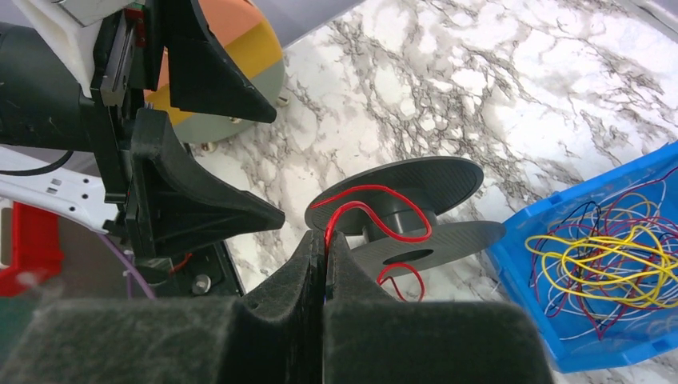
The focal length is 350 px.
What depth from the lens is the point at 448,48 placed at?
565mm

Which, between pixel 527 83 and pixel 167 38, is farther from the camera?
pixel 527 83

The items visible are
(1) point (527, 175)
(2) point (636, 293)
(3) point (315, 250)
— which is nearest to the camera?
(3) point (315, 250)

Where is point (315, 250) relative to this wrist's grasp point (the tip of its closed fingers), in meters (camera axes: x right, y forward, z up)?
(-0.003, -0.034, 0.000)

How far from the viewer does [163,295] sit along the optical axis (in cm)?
53.0

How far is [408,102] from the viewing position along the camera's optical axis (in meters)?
0.55

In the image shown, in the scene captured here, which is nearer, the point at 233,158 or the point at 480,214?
the point at 480,214

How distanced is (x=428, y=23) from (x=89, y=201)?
0.57 meters

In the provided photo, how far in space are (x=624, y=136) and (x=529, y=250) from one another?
0.680 feet

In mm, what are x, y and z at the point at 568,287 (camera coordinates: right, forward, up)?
(264, 398, -108)

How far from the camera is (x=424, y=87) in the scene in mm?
550

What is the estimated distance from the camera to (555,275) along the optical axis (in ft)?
1.34

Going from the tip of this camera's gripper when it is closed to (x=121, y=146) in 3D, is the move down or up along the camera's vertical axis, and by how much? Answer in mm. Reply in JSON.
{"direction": "up", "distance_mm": 42}

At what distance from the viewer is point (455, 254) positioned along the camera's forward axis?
0.39 metres

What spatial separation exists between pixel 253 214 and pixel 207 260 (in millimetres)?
367

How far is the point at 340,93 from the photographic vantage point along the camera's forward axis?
0.58 metres

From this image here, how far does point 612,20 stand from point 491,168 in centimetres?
30.3

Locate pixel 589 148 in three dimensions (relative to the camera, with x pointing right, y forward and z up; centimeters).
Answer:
(33.1, 45.6, 6.1)

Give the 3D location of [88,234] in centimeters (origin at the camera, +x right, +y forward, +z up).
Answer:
(-44.5, 60.5, -7.0)

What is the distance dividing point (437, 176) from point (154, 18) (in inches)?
10.20

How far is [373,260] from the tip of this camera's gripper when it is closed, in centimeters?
19.8

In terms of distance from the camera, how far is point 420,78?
55.8 centimetres

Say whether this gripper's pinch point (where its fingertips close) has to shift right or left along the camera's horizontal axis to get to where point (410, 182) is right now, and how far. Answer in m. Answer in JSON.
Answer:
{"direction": "right", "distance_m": 0.073}

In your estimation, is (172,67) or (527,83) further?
(527,83)

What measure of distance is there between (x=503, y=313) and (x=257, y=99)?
24.8cm

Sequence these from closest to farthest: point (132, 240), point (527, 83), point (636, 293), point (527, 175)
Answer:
point (132, 240), point (636, 293), point (527, 175), point (527, 83)

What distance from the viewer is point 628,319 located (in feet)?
1.21
